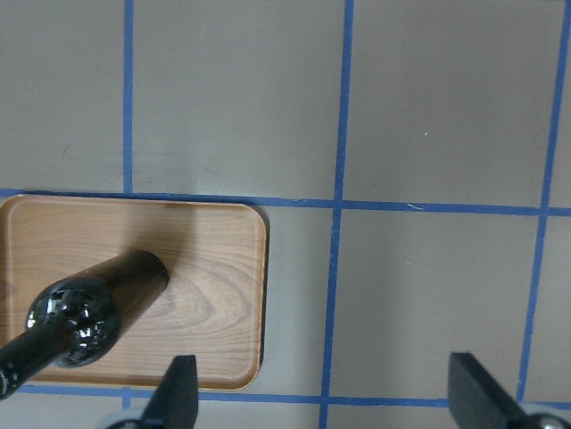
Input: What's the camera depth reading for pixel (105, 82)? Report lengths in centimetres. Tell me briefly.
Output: Roughly 46.8 cm from the viewpoint.
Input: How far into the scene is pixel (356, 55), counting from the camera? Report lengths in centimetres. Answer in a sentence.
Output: Its depth is about 46.7 cm.
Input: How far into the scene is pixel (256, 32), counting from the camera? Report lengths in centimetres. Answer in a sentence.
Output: It's 46.4 cm away.
